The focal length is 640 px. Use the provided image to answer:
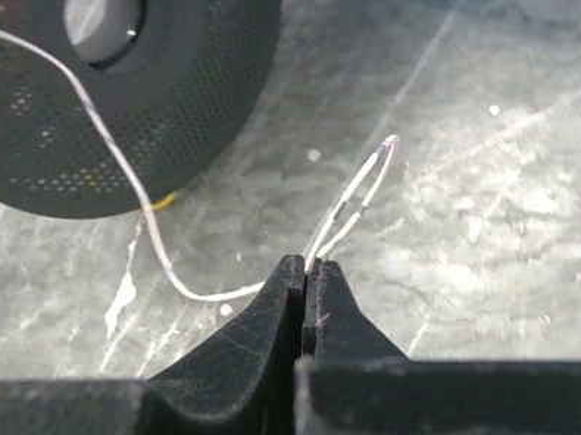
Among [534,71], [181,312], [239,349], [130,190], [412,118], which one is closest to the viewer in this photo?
[239,349]

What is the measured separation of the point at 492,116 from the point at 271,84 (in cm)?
13.7

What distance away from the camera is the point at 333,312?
105mm

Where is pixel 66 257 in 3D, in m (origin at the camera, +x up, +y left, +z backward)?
(-0.026, 0.147, -0.434)

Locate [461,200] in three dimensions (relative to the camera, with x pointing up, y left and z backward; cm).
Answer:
(0.8, -7.8, -28.6)

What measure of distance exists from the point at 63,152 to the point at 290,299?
8.55 inches

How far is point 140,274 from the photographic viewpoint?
391 mm

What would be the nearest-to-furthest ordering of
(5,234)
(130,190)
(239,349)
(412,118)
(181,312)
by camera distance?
(239,349) → (412,118) → (130,190) → (181,312) → (5,234)

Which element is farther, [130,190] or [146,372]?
[146,372]

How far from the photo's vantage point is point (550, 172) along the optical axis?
26.6 centimetres

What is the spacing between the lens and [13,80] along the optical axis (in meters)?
0.271

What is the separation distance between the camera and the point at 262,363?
0.279ft

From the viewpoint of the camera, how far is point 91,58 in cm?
31.0

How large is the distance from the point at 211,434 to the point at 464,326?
243 mm

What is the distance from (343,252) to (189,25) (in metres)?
0.137

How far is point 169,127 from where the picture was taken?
1.102 feet

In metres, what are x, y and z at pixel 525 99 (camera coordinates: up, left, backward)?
(0.054, -0.107, -0.281)

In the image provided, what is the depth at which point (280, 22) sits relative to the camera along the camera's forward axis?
36.3 centimetres

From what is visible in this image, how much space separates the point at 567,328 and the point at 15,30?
0.826ft

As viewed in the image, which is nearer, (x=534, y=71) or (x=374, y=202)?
(x=534, y=71)

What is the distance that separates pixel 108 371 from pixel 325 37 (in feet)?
0.757

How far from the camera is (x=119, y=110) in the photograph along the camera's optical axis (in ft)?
1.023

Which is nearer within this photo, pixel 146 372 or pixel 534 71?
pixel 534 71
